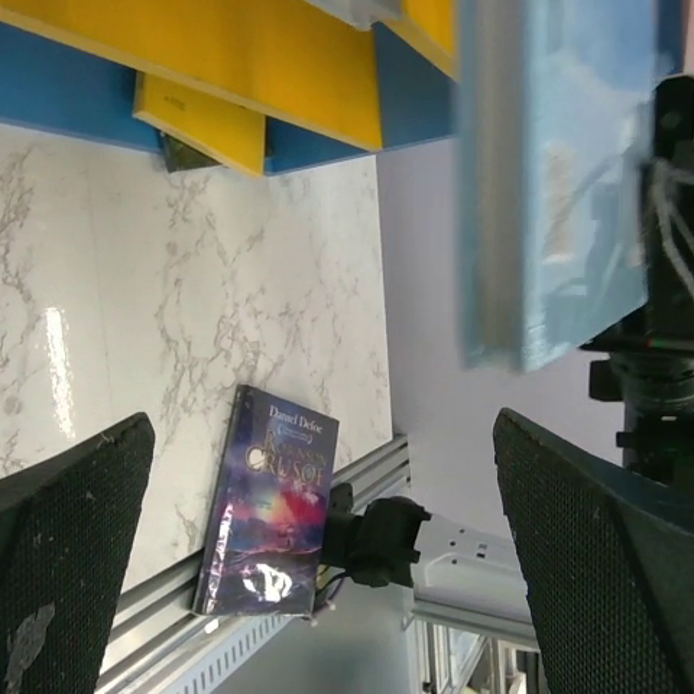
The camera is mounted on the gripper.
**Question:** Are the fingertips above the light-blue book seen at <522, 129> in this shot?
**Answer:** no

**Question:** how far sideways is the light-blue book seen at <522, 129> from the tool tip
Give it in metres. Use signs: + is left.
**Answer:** -0.030

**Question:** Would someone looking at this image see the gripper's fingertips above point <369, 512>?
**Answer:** yes

